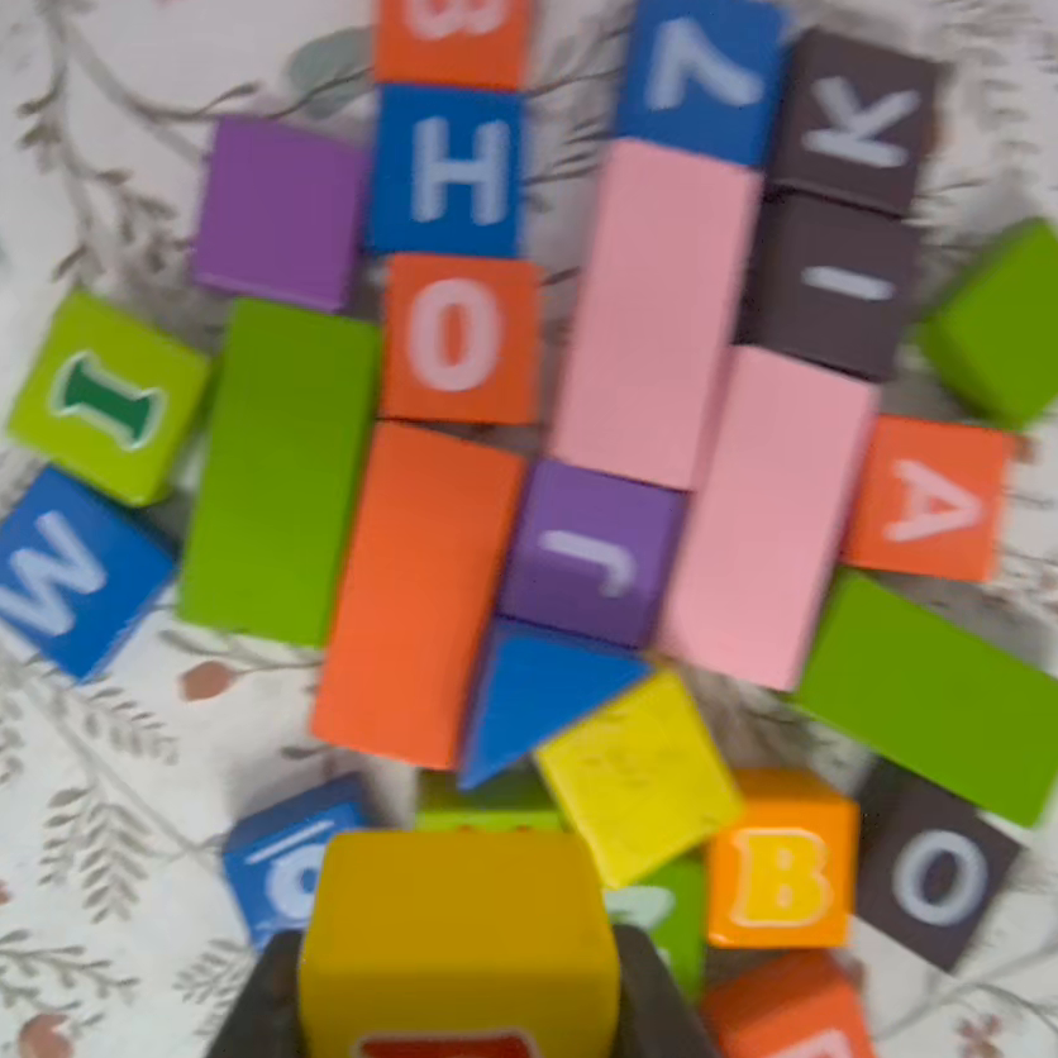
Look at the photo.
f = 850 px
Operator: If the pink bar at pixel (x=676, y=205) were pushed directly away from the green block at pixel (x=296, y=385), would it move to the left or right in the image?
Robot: right
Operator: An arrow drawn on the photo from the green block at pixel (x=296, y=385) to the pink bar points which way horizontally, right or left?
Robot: right
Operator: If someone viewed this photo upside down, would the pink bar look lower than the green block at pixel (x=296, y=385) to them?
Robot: yes
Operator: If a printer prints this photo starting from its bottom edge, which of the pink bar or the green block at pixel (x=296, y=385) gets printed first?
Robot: the green block
